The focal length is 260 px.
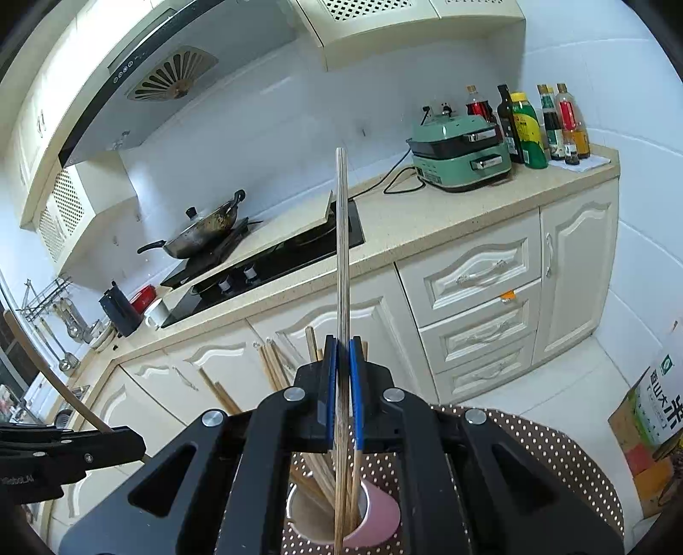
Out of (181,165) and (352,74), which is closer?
(352,74)

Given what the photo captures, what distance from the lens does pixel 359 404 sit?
0.075 metres

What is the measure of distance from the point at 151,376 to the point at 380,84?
1.453 m

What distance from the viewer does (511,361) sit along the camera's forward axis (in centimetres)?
76.0

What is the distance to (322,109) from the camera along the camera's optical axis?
2.778 ft

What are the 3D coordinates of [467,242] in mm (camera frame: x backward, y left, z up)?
(-531, -281, 80)

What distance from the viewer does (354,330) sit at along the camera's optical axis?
0.654 m

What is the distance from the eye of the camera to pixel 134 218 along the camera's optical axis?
103.2 cm

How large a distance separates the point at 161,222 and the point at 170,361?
707 millimetres

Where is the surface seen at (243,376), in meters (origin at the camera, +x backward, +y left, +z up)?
(-0.762, 0.312, -0.315)

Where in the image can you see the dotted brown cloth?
(555,460)

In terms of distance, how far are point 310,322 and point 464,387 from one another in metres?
0.622

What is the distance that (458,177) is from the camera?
1.941 ft

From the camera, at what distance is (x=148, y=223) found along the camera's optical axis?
41.32 inches

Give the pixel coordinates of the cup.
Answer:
(376, 517)

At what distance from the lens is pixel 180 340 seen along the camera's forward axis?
0.683 metres

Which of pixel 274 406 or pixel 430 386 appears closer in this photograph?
pixel 274 406

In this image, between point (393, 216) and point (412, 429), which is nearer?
point (412, 429)

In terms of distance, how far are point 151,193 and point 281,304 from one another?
97.7 centimetres
